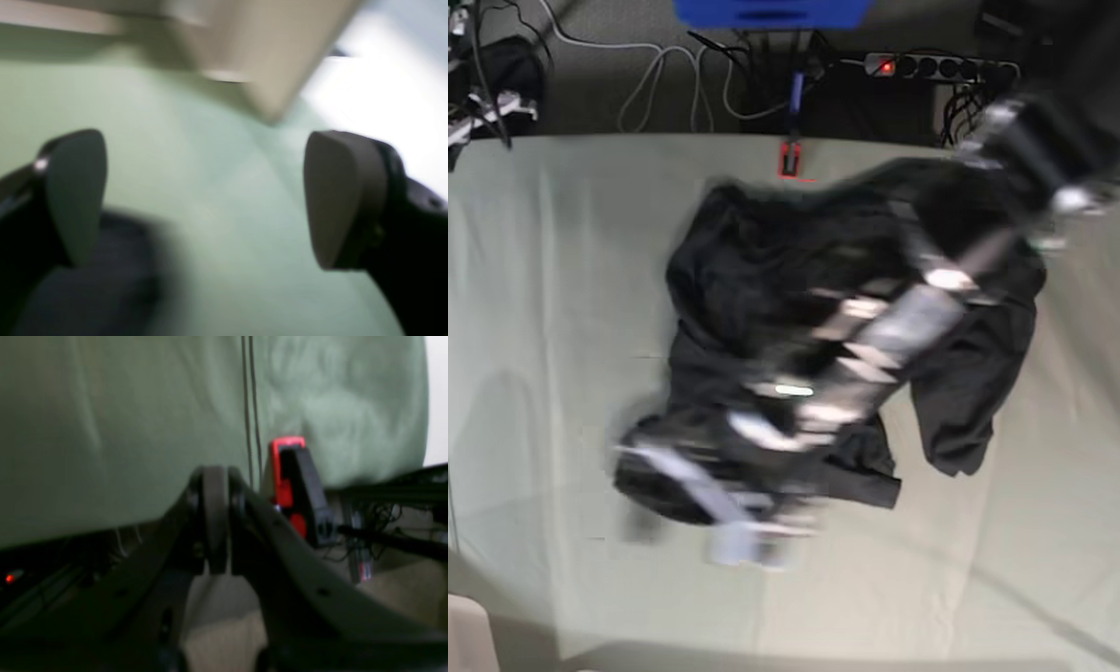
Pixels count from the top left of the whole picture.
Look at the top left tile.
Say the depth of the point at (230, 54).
Approx. 428 mm.
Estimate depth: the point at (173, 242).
Approx. 262 mm.
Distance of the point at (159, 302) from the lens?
Approx. 230 mm.
